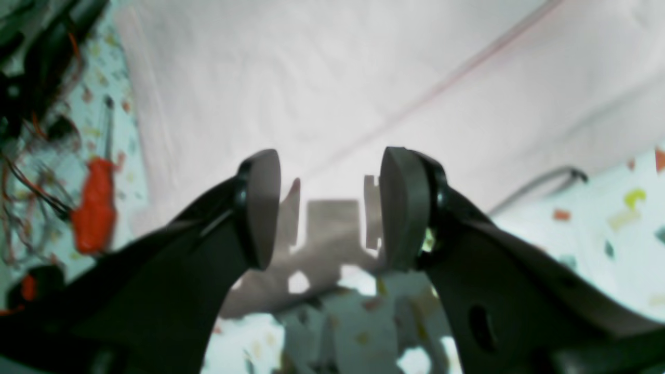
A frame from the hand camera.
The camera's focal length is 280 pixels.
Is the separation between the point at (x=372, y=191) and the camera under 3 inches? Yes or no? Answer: No.
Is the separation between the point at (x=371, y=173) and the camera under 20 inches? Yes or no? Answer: Yes.
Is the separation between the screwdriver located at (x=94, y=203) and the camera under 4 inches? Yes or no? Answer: No.
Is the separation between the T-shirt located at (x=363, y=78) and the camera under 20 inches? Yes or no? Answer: Yes.
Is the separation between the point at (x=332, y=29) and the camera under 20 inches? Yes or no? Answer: Yes.
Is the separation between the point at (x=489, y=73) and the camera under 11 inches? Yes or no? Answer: Yes.
